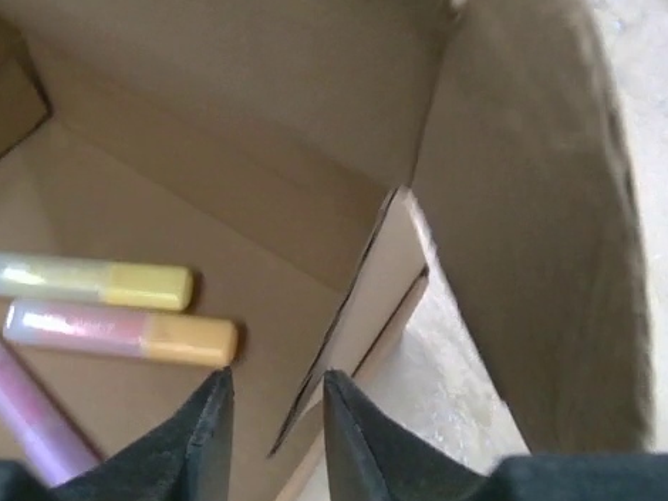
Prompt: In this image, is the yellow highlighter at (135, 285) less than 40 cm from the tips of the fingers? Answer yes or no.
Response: Yes.

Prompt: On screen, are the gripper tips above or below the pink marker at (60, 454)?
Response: Above.

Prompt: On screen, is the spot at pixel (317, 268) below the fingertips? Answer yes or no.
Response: No.

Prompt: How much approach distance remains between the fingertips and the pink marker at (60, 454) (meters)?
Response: 0.046

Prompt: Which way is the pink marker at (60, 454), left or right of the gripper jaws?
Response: left

